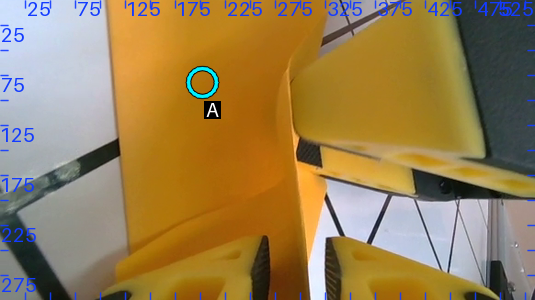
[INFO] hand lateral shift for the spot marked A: left 3.0 centimeters
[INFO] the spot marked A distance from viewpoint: 11.5 centimeters
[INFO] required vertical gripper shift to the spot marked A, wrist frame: up 3.2 centimeters
